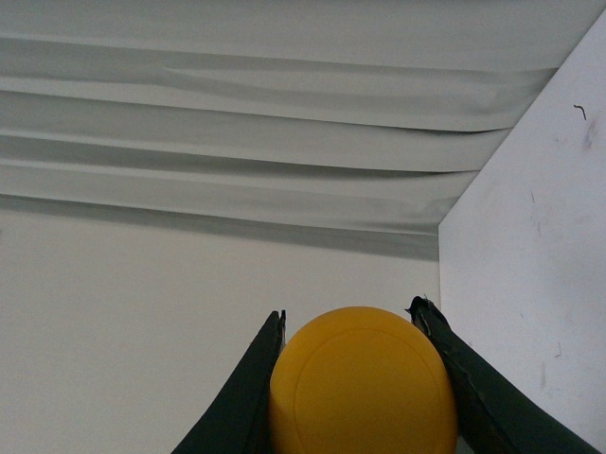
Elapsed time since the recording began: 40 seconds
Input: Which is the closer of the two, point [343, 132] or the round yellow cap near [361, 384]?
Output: round yellow cap near [361, 384]
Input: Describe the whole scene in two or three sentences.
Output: Two dark gripper fingers reach in from the bottom of the view, with a smooth, rounded orange-yellow object between them. Behind them are a pale, plain surface and light grey fabric with horizontal folds. On the right is a whitish surface with a few small dark marks and scuffs.
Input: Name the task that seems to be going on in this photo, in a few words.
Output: Holding a rounded object in a gripper.
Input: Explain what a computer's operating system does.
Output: An operating system manages a computer's hardware and lets other programs run on it.
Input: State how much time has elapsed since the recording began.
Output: 40 seconds have elapsed since the recording began.
